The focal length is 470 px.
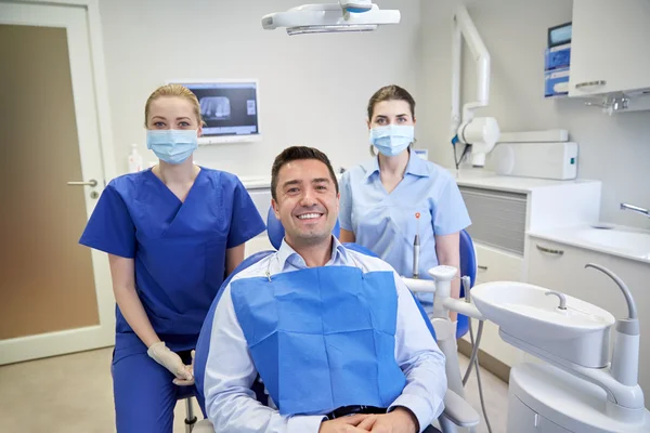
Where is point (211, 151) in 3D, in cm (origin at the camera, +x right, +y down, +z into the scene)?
(-75, -43, 307)

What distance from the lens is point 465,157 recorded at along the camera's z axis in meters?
3.21

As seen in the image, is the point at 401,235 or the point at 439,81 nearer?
the point at 401,235

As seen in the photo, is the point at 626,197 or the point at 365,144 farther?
the point at 365,144

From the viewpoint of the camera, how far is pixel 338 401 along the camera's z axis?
3.53 feet

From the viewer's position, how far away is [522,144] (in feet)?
8.63

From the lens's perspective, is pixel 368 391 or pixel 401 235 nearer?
pixel 368 391

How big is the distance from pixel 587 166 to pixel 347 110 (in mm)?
1649

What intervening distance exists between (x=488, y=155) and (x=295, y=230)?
7.03 ft

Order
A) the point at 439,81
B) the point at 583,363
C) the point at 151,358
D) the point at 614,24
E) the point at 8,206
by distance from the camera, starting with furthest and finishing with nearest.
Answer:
1. the point at 439,81
2. the point at 8,206
3. the point at 614,24
4. the point at 151,358
5. the point at 583,363

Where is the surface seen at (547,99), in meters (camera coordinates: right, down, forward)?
(1.21, -0.64, 2.53)

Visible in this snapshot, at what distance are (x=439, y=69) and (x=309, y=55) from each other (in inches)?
37.3

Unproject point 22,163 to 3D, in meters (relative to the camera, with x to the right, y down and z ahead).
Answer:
(-1.76, -0.31, 2.71)

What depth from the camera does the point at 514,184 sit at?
2316 mm

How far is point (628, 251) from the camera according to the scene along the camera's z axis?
5.76 feet

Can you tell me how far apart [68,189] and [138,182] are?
1656 millimetres

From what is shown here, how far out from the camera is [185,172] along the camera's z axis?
1.52 m

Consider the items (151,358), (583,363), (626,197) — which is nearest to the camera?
(583,363)

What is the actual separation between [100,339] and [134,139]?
1.32 m

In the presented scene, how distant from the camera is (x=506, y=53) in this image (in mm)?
2777

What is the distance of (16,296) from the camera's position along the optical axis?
2830 millimetres

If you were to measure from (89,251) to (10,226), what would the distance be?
0.45 m

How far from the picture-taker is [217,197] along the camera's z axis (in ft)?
5.03
